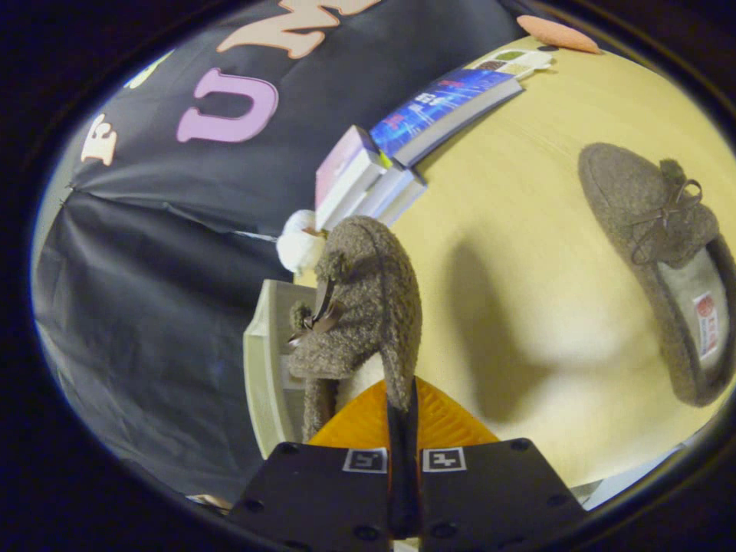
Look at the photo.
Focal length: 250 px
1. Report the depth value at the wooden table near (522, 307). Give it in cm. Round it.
20 cm
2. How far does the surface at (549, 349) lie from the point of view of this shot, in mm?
163 mm
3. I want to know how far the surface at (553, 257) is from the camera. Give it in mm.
183 mm
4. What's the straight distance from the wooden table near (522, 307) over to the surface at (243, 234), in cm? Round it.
102 cm
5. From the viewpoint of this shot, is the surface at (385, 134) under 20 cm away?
no
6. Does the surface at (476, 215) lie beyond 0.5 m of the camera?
no
